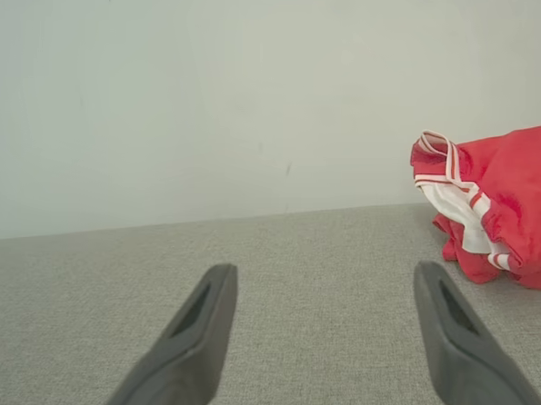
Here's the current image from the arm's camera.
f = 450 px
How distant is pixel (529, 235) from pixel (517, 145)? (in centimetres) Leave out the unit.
12
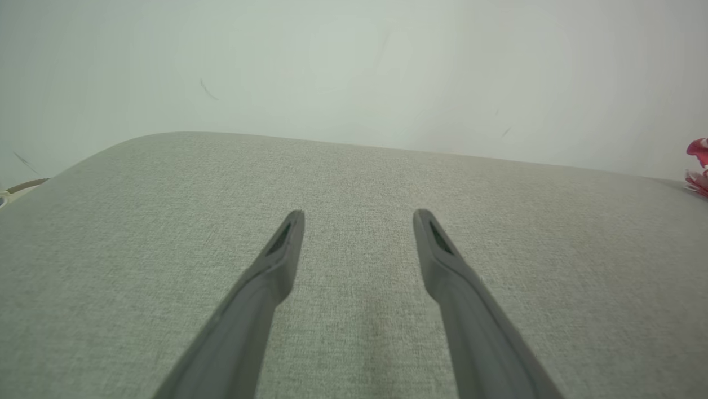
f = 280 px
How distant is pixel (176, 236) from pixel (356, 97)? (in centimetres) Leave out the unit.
39
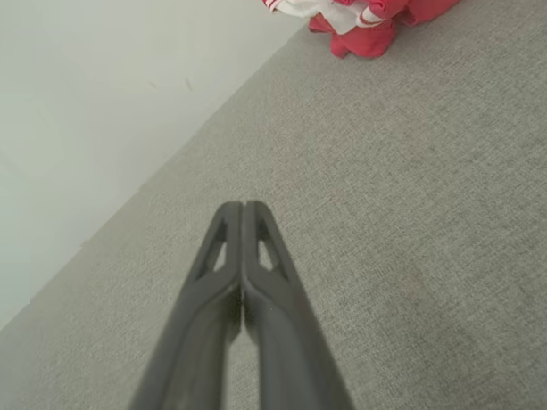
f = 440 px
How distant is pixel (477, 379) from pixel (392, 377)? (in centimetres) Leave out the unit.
3
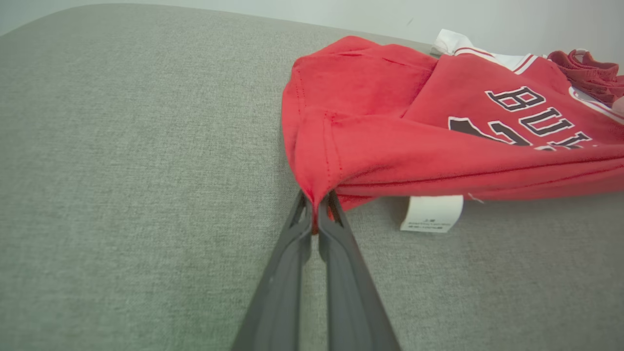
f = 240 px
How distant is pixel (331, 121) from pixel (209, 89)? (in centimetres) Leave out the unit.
10
